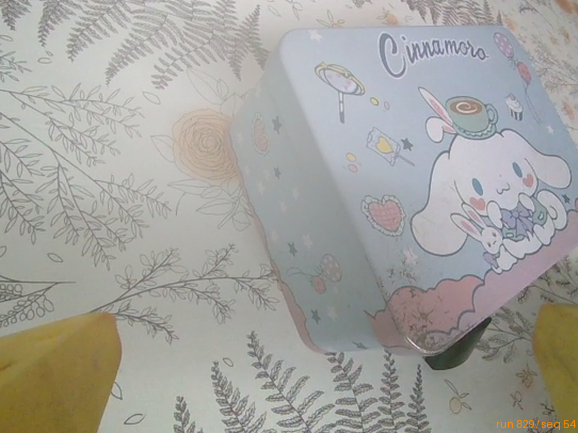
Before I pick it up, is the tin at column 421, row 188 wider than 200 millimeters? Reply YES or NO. NO
